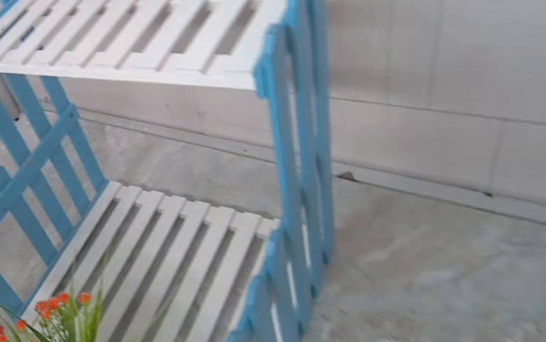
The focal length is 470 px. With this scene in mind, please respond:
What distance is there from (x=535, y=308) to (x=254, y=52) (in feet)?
1.110

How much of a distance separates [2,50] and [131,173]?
1.042 feet

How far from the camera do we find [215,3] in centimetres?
33.7

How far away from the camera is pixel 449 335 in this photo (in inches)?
18.70

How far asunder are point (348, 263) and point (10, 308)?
0.375 m

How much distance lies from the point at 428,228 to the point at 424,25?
0.184 metres

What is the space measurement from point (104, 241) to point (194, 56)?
34.3 centimetres

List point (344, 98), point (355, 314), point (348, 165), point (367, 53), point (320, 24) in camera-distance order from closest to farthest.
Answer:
point (320, 24), point (355, 314), point (367, 53), point (344, 98), point (348, 165)

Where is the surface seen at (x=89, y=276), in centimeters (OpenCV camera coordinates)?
(-21.5, 12.0, 53.0)

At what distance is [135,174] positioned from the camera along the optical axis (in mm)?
643

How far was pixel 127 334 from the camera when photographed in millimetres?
476

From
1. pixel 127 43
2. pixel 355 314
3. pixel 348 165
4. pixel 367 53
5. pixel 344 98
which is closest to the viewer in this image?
pixel 127 43

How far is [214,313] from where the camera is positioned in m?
0.489

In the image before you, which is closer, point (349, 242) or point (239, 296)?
point (239, 296)

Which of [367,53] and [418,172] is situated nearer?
[367,53]

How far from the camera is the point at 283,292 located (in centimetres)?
38.0

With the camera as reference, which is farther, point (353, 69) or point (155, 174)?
point (155, 174)

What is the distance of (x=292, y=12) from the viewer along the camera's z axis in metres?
0.296

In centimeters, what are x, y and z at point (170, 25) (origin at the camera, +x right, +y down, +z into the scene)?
(-7.1, -9.4, 32.1)

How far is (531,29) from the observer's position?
46.7cm

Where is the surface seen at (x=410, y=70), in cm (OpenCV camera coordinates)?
(12.2, -9.1, 52.5)

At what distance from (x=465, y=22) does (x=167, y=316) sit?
0.369m

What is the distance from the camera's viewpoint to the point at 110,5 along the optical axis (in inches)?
14.25
